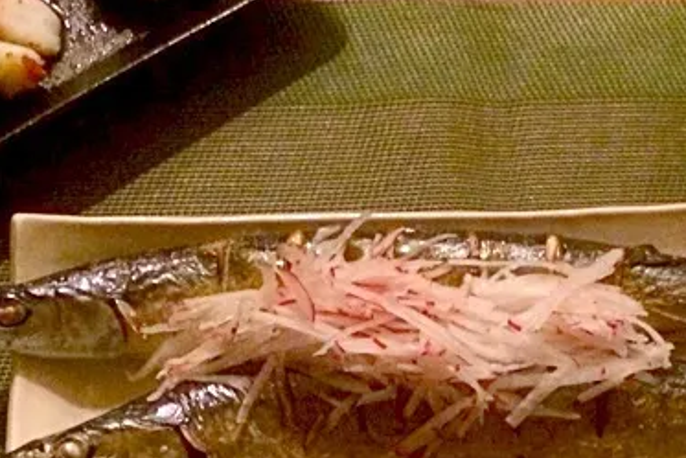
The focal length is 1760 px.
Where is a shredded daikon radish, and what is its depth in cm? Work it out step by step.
Pixel: (418, 332)
Edge pixels: (142, 328), (668, 343)
Size in pixels = √((668 − 142)² + (343 − 328)²) = 526 px
Actual size ≈ 14.7 cm
Depth = focal length × actual size / size in pixels = 1760 × 14.7 / 526 = 49.2 cm
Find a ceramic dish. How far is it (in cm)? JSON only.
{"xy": [666, 227], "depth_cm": 52.7}
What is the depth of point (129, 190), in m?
0.537
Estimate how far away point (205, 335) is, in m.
0.491
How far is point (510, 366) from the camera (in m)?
0.486
